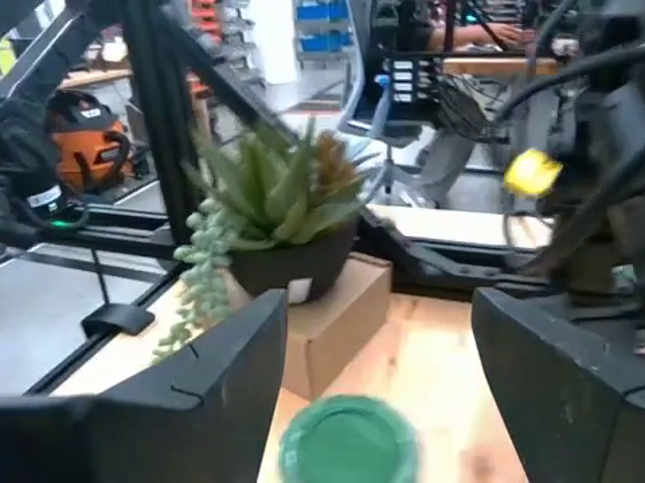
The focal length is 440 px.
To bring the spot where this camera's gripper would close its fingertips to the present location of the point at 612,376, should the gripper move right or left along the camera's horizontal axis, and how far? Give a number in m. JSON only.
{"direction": "right", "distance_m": 0.028}

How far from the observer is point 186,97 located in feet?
1.259

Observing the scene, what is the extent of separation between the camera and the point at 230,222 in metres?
0.262

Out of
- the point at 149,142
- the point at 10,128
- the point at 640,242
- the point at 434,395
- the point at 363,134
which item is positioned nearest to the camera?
the point at 640,242

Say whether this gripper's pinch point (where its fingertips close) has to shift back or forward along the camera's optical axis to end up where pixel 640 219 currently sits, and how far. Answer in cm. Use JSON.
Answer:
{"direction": "forward", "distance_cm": 5.2}

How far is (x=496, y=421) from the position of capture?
0.845 ft

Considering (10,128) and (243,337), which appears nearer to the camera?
(243,337)

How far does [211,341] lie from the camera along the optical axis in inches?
2.99

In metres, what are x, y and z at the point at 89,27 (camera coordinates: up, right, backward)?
(0.274, -0.298, -0.563)

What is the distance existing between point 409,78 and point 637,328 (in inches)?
61.72

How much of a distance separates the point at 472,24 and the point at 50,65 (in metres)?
1.391

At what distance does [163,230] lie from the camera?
475mm

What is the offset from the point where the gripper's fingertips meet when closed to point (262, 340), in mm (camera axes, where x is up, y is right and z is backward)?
(0, -27, 26)

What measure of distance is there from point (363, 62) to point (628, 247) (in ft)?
5.353

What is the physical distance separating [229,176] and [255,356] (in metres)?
0.185

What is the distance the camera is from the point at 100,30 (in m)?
0.580

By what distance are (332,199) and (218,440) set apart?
202mm

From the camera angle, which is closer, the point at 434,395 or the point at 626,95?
the point at 626,95

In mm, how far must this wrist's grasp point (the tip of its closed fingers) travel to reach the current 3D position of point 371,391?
196

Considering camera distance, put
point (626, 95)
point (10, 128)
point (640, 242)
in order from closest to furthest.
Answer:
point (640, 242)
point (626, 95)
point (10, 128)

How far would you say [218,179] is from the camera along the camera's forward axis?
0.854 feet

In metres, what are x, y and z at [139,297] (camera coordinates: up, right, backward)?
(-0.052, -0.171, -0.412)

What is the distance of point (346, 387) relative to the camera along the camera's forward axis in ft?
0.957

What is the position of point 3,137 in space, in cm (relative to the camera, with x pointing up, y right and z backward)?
(11.2, -34.3, -47.6)

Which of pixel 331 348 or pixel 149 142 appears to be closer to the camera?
pixel 331 348

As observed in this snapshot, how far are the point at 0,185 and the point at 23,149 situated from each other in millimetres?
54

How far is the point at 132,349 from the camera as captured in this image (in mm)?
342
